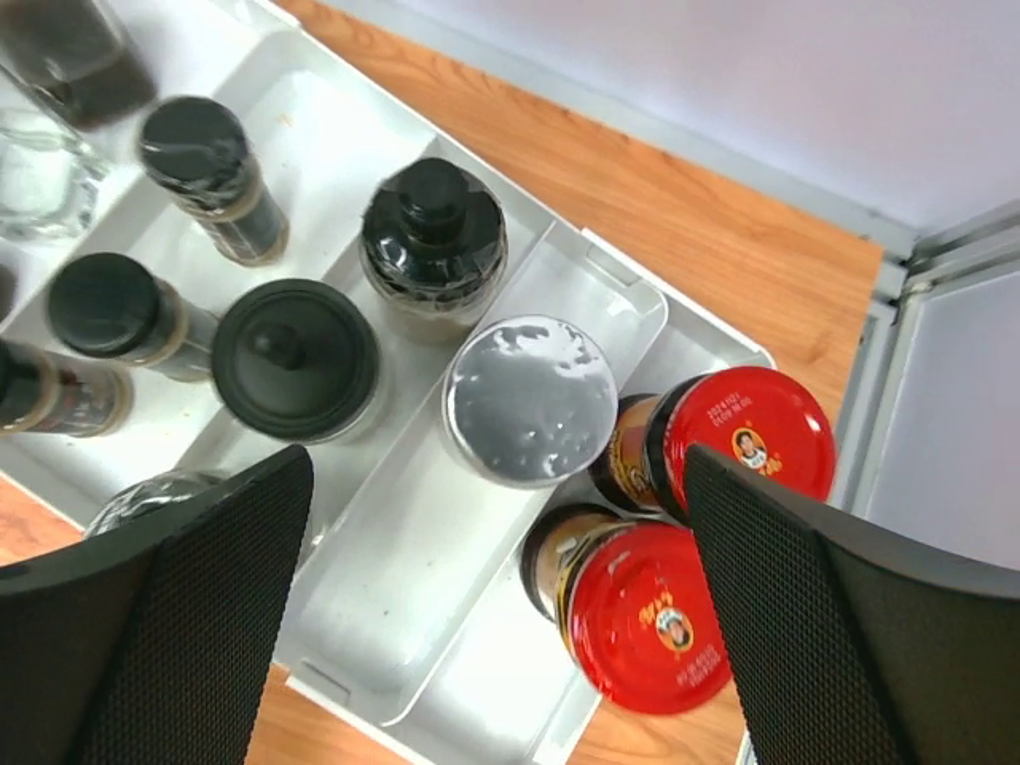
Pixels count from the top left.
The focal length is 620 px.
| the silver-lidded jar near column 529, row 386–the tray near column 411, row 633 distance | 19.5 cm |
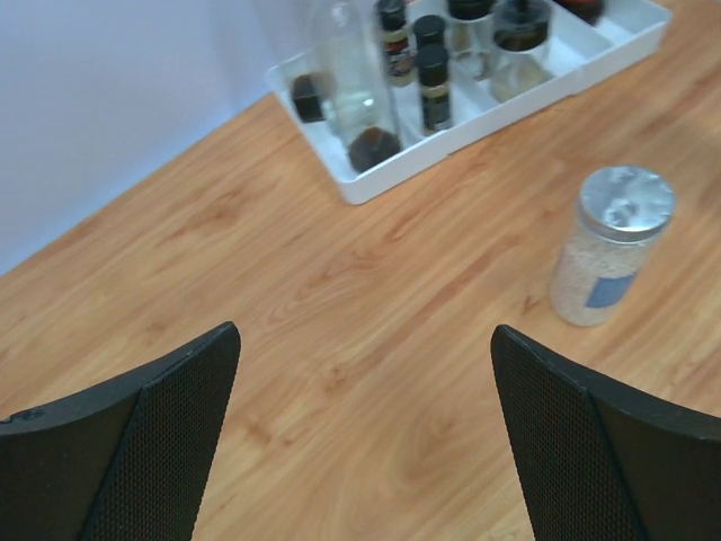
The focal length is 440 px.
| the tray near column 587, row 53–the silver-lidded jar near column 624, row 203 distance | 38.1 cm |
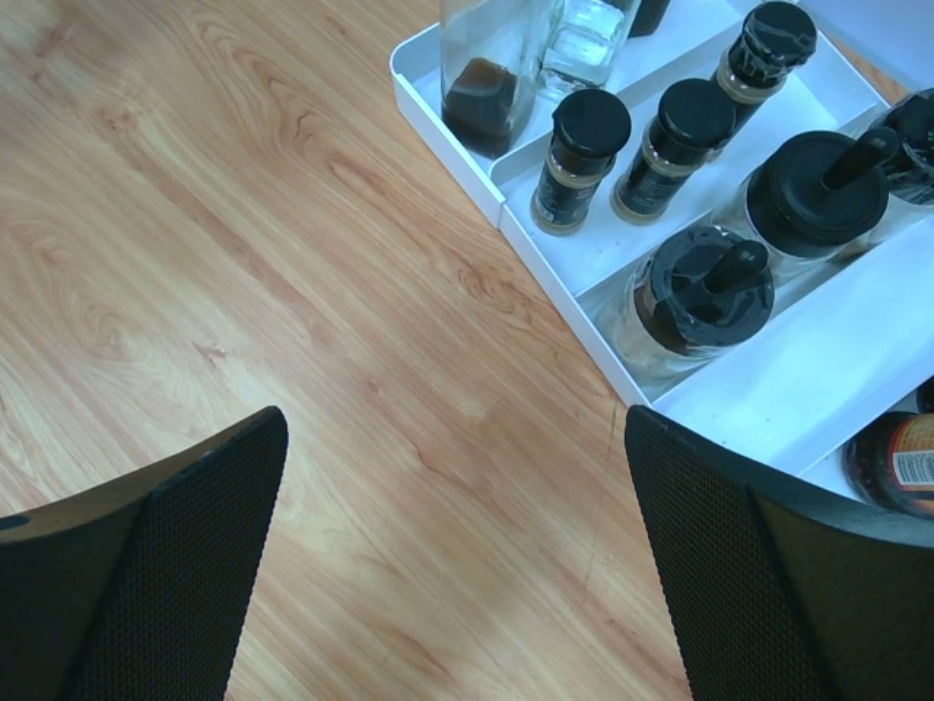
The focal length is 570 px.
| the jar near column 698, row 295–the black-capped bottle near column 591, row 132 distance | 10.2 cm |
